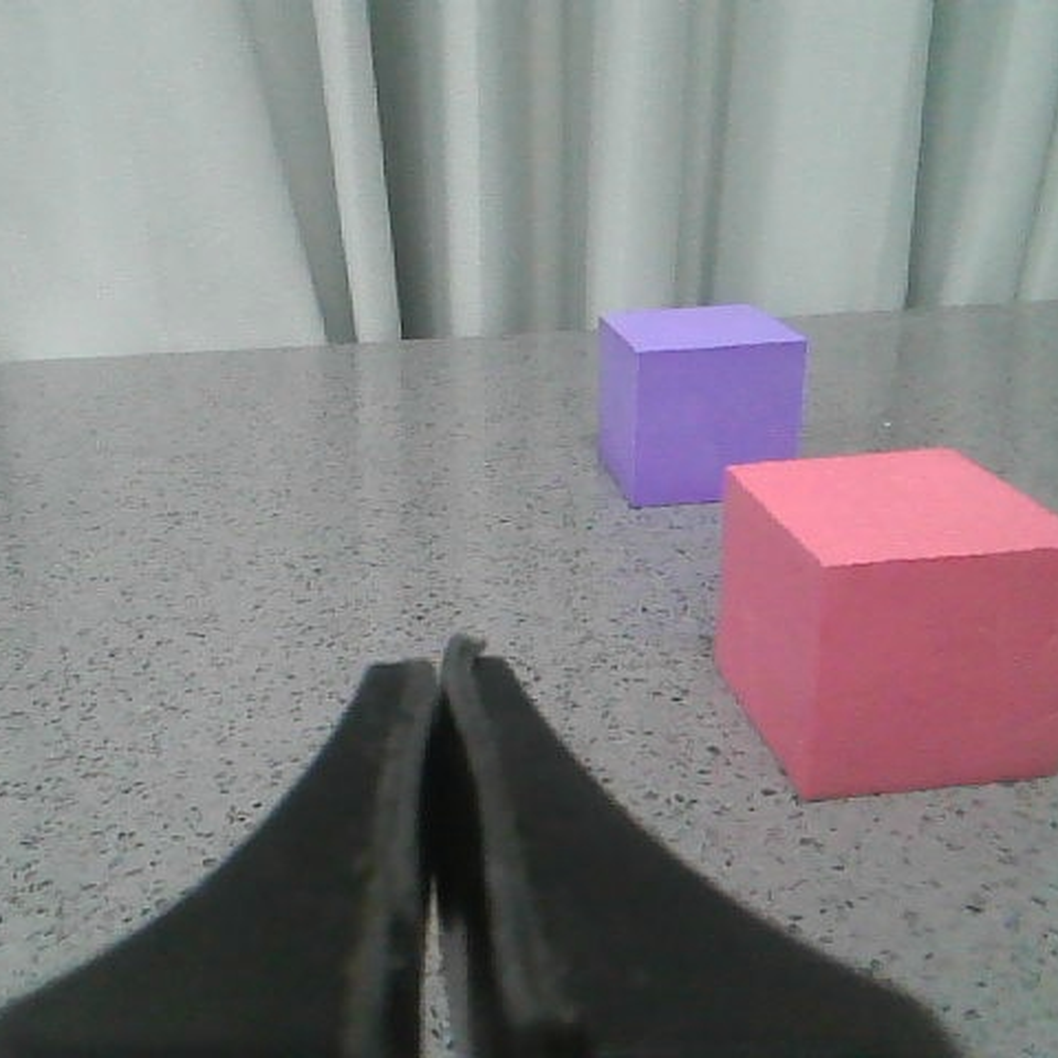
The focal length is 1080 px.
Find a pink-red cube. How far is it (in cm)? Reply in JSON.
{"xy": [904, 596], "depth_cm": 22.4}
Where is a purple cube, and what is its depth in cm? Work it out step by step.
Position in the image: (699, 384)
Endpoints: (600, 405), (801, 405)
Apparent span = 801 - 600 = 201 px
Physical span ≈ 7.6 cm
Distance from the camera = focal length × physical span / apparent span = 1080 × 7.6 / 201 = 40.8 cm
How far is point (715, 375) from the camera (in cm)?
38.0
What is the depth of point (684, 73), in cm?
62.7
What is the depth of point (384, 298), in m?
0.646
